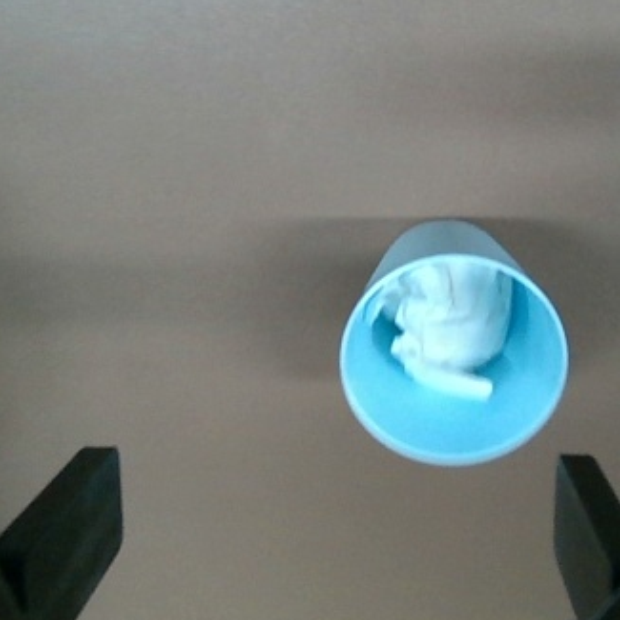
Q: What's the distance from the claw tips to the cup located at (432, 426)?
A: 11.6 cm
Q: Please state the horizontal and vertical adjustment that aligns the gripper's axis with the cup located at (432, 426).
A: 2.7 cm to the right, 2.6 cm down
